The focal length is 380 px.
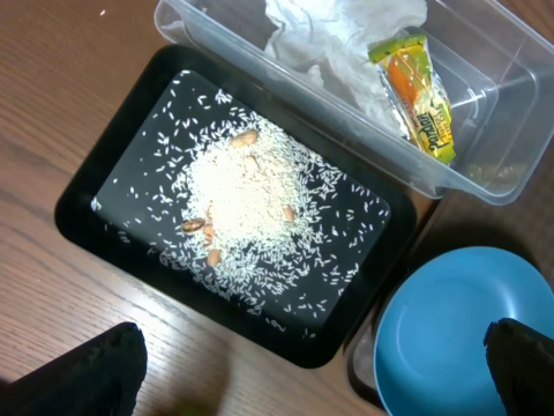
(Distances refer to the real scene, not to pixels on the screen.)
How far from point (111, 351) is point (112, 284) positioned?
0.995 feet

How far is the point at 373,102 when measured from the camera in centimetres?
33.3

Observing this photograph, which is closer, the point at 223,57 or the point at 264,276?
the point at 223,57

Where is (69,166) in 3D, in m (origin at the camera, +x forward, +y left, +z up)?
(0.351, 0.183, 0.036)

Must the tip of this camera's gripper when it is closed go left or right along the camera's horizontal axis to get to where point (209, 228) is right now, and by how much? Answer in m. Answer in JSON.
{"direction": "left", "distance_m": 0.071}

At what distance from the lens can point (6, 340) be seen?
1.176 feet

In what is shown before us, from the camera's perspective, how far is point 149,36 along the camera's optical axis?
1.142 ft

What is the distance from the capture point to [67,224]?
34.0cm

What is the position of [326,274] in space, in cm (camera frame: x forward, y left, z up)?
(37.3, -5.0, -6.6)

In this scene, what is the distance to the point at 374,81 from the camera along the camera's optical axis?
325 mm

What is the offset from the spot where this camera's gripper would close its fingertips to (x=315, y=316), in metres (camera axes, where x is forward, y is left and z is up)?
(0.281, -0.031, -0.075)

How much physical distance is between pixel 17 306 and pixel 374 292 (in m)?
0.330

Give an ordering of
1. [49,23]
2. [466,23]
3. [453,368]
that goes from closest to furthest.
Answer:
[466,23] < [49,23] < [453,368]

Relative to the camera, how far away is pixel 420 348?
386 mm

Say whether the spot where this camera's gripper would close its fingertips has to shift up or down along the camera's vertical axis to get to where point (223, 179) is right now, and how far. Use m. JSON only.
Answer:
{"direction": "up", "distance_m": 0.060}

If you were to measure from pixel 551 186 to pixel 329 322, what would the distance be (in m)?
0.291

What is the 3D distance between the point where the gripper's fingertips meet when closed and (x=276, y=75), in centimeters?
24.2

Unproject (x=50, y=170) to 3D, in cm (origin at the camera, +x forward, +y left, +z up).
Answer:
(35.0, 19.9, 3.3)

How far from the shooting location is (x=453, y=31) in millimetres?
322

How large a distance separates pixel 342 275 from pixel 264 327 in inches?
3.61

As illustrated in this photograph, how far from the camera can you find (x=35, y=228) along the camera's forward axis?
0.353m

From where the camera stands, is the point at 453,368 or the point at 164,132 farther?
the point at 453,368

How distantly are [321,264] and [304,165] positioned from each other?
0.324ft

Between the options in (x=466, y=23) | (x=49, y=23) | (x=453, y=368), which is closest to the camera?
(x=466, y=23)

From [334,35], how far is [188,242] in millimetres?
227

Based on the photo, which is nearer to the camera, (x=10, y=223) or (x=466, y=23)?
(x=466, y=23)

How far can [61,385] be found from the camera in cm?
6.9
